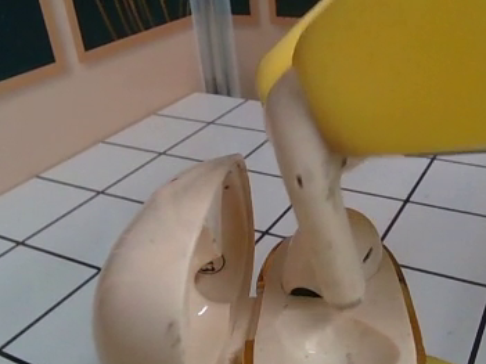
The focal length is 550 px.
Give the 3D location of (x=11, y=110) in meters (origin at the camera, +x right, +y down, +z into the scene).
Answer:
(-0.240, -0.076, 0.612)

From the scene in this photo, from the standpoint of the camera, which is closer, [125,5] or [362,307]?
[362,307]

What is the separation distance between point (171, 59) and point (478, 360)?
609 mm

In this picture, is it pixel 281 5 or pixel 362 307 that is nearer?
pixel 362 307

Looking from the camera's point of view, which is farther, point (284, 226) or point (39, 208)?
point (39, 208)

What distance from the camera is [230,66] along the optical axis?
867 mm

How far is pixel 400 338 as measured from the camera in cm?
6.9

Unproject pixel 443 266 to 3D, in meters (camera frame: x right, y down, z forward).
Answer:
(0.161, 0.068, 0.422)

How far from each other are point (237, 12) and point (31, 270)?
505 millimetres

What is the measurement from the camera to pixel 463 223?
1.548ft

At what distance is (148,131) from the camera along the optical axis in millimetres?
736

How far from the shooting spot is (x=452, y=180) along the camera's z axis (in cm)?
53.9

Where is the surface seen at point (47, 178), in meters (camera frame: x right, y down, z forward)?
(-0.214, -0.004, 0.642)

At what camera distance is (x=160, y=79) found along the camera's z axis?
0.796m

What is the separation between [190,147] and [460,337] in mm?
413

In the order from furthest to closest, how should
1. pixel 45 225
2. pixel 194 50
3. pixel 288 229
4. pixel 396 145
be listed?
1. pixel 194 50
2. pixel 45 225
3. pixel 288 229
4. pixel 396 145

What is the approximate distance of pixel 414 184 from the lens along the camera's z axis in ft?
1.779

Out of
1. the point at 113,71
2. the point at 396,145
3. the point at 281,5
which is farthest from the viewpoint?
the point at 281,5

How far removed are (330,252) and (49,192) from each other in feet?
1.906

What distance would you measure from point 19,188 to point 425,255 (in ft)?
1.421

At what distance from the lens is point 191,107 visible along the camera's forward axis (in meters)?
0.802

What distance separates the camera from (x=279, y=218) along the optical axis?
514 mm
